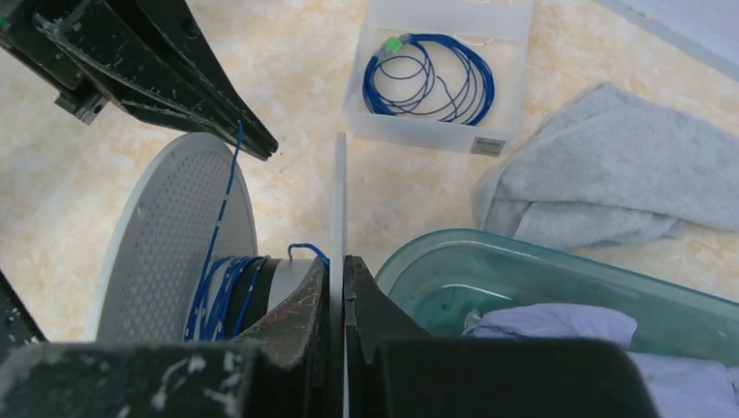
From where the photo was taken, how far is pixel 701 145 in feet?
1.375

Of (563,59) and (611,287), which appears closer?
(611,287)

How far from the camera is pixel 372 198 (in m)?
0.447

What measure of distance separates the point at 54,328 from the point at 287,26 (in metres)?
0.442

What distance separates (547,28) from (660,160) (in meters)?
0.195

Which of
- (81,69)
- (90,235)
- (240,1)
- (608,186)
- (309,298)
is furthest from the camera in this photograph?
(240,1)

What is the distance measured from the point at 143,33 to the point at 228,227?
9.2 cm

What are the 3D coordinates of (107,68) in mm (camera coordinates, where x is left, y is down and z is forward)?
(102, -55, 158)

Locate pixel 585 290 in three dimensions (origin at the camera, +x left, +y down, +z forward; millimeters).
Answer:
(-172, 65, 339)

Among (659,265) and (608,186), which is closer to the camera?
(608,186)

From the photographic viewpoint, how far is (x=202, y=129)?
22.5 centimetres

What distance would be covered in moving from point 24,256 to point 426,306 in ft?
1.517

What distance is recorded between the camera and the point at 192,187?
166 millimetres

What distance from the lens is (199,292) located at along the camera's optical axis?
0.558 feet

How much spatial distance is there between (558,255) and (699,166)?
210 mm

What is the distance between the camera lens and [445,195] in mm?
441

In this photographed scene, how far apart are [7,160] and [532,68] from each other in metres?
0.651

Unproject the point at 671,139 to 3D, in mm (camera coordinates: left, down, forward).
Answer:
(-292, -67, 413)

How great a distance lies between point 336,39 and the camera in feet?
1.673

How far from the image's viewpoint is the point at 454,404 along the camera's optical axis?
0.103ft

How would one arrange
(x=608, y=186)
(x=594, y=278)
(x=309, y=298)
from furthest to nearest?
1. (x=608, y=186)
2. (x=594, y=278)
3. (x=309, y=298)

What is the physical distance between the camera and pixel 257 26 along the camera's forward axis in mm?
528

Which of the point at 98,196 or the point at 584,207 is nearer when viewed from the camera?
the point at 584,207
